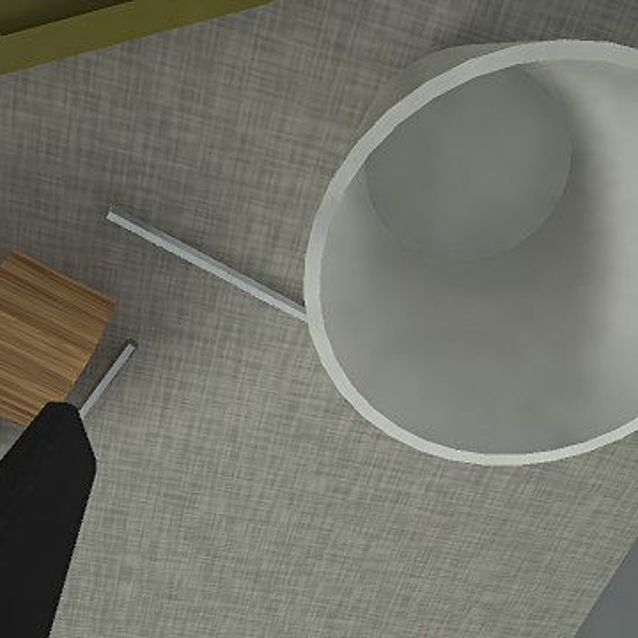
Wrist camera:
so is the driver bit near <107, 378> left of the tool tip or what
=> Yes
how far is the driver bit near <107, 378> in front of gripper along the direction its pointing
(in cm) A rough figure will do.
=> 9 cm or so.
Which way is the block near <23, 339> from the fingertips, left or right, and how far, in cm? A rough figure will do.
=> Roughly 10 cm left.
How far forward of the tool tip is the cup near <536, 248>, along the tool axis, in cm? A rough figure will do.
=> The cup near <536, 248>: 10 cm.
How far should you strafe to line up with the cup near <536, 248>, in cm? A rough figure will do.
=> Should be 4 cm right.
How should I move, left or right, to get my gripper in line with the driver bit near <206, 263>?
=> Pretty sure it's left.
